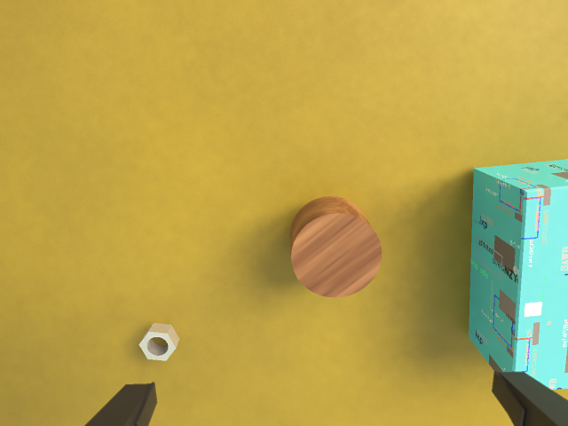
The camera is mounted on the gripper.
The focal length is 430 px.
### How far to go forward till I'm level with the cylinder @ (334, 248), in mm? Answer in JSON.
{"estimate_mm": 74}

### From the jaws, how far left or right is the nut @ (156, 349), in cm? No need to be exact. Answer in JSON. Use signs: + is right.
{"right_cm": -8}

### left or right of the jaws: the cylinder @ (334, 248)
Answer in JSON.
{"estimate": "right"}

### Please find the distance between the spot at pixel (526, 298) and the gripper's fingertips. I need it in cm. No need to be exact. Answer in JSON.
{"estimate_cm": 10}

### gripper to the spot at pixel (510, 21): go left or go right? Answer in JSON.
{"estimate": "right"}

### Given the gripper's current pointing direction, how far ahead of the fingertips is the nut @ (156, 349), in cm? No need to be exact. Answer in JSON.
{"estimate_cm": 10}

